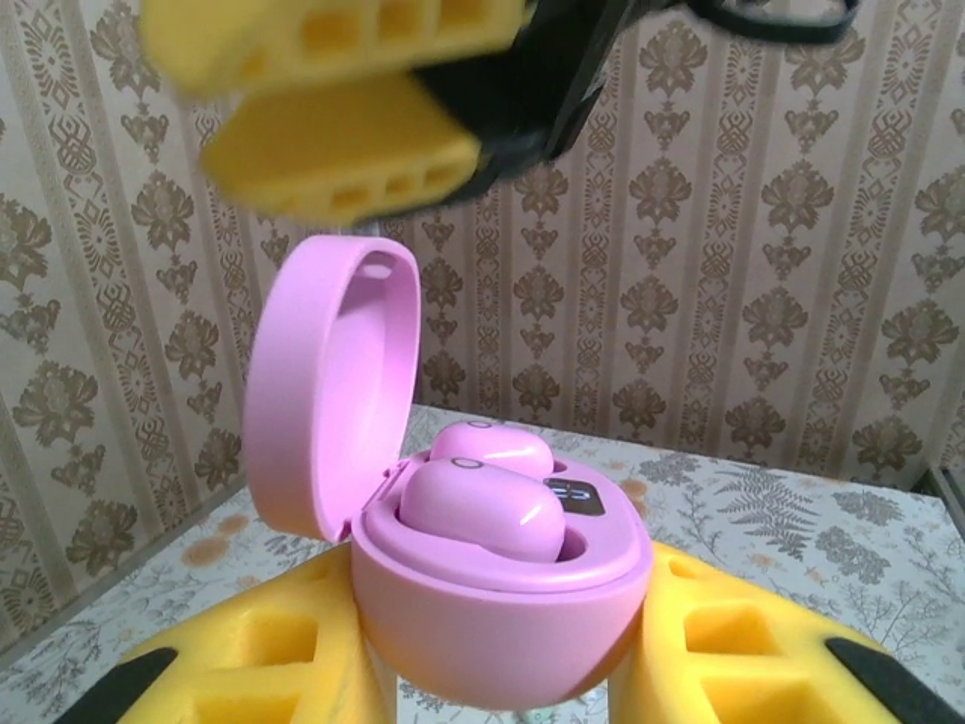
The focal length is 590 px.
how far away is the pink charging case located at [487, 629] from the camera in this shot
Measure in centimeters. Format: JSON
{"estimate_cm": 6.0}
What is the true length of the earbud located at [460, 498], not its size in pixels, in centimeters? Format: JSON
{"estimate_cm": 1.9}
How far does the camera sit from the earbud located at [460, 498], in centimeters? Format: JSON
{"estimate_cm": 6.6}
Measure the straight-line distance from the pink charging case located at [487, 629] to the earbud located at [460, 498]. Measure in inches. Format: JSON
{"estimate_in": 0.5}
